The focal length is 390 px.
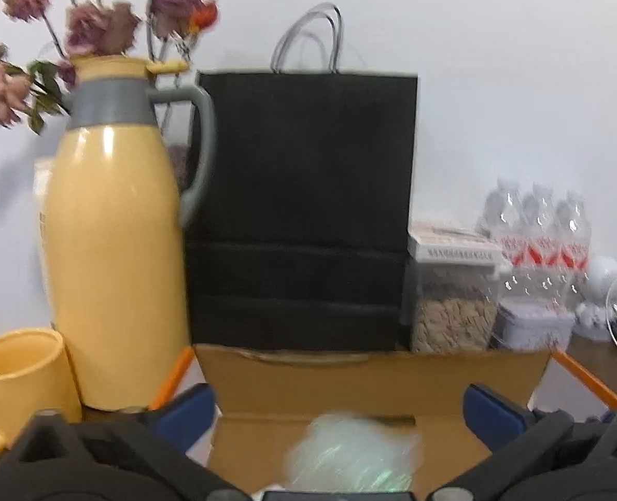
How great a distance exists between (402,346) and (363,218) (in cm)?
17.1

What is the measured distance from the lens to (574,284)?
497 millimetres

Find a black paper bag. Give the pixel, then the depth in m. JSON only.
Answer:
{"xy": [302, 203], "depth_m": 0.424}

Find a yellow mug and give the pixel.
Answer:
[12,390]

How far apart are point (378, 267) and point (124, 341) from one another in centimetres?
27.4

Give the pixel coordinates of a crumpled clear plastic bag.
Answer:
(354, 455)

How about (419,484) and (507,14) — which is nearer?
(419,484)

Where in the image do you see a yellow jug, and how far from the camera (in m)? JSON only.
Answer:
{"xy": [115, 267], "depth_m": 0.289}

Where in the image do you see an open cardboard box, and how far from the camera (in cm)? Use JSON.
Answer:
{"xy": [374, 380], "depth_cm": 30.2}

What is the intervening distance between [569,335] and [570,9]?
0.543m

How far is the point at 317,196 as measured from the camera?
1.384 ft

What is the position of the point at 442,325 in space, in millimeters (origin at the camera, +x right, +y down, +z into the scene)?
(156, 85, 426)

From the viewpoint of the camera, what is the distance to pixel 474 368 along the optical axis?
301 millimetres

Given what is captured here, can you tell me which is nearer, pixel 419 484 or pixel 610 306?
pixel 419 484

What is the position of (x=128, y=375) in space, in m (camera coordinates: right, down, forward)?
(-0.161, 0.105, 0.302)

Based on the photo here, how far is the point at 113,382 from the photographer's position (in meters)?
0.297

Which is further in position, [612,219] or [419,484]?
[612,219]

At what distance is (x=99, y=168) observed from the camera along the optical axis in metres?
0.279

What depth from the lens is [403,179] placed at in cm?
40.6

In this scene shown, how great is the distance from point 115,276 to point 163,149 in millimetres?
122

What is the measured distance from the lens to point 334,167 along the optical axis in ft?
1.359

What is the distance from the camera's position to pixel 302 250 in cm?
43.1
